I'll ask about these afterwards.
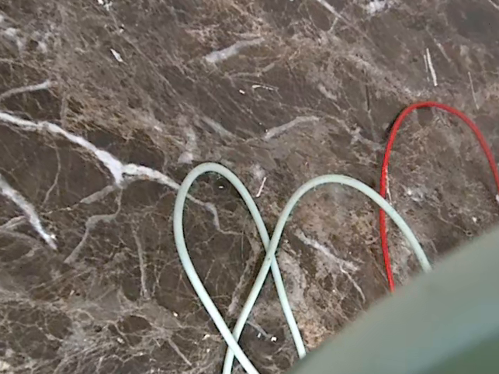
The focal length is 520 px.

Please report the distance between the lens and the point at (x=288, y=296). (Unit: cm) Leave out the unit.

30

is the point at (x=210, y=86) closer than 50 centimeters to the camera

Yes

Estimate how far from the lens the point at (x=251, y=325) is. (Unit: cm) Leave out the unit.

28

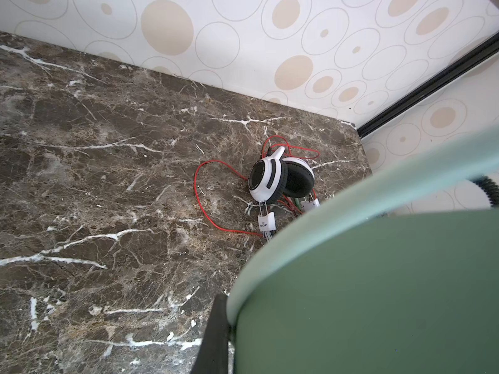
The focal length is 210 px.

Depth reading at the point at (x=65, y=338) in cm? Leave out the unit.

27

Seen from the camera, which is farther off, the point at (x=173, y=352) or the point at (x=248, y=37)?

point at (x=248, y=37)

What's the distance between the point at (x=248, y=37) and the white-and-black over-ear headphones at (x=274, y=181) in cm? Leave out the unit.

31

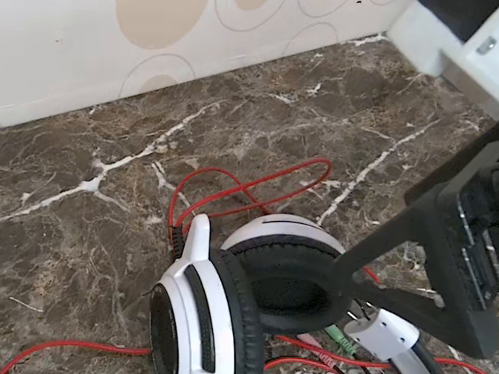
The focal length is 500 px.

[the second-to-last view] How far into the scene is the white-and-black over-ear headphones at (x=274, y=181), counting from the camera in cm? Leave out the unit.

42

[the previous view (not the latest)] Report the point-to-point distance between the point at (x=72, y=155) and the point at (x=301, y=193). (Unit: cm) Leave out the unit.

47

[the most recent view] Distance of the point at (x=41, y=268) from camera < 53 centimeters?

Yes

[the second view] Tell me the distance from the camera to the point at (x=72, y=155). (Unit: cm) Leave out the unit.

35

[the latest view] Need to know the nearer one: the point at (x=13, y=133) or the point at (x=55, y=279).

point at (x=55, y=279)

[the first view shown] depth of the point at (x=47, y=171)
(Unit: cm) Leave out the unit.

25

